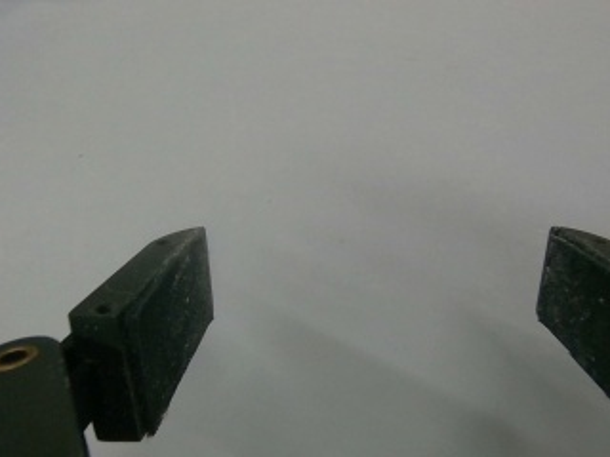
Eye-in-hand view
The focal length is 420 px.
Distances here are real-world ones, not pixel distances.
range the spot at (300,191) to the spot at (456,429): 0.091 metres
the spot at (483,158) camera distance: 0.147 metres
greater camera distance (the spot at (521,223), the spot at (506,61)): the spot at (506,61)
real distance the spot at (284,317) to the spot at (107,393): 0.061 metres
